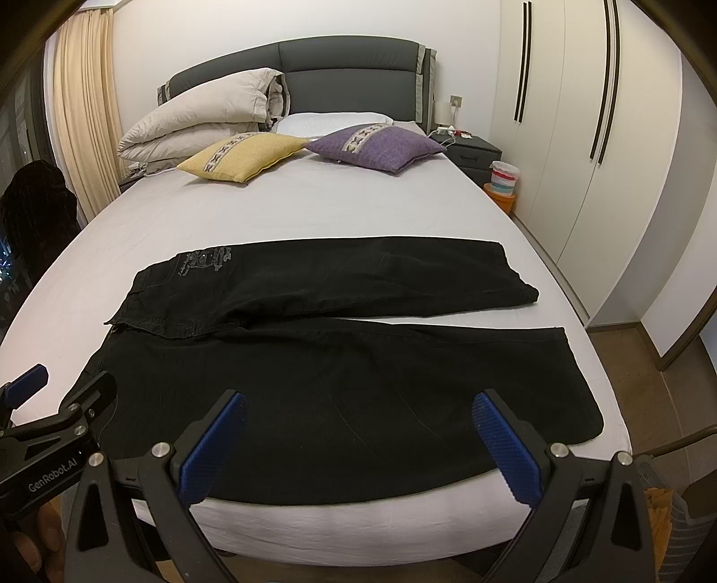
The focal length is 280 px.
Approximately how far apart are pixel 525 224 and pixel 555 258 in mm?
377

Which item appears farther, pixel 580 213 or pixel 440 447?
pixel 580 213

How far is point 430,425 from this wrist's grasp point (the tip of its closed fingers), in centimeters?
14.7

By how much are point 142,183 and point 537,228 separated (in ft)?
7.945

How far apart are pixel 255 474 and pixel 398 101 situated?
2024 millimetres

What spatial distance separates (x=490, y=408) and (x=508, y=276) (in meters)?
0.371

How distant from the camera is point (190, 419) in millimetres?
238

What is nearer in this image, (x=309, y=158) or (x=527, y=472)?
(x=527, y=472)

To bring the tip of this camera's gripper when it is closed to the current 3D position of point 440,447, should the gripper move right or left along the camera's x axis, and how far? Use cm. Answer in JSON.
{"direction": "right", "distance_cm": 7.7}

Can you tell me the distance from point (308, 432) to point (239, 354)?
128 millimetres

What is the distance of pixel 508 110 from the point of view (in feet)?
4.565

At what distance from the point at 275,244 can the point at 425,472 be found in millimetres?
424

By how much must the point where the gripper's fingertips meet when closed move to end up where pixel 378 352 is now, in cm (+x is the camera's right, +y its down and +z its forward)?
(2.5, 1.1, 16.9)

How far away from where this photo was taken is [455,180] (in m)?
0.811

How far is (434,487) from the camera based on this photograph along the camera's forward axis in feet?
0.642

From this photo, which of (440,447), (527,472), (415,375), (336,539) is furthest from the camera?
(415,375)

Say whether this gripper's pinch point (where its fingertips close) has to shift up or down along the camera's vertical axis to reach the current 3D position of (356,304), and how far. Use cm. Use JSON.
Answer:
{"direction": "up", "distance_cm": 4.3}

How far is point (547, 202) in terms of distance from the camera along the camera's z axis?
4.166 ft

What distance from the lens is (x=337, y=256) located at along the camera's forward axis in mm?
432

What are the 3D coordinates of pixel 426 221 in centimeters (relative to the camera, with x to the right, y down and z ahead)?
(16.2, -19.8, 58.6)

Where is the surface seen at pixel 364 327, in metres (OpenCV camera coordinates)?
(0.012, 0.021, 0.322)

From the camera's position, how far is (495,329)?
0.309m

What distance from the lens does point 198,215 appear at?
0.664 m

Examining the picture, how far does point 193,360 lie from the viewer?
29.0cm

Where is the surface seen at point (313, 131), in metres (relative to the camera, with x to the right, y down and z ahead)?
(-0.219, -0.932, 1.204)

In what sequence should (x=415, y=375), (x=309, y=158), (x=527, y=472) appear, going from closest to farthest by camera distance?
1. (x=527, y=472)
2. (x=415, y=375)
3. (x=309, y=158)

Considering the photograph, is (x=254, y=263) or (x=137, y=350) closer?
(x=137, y=350)
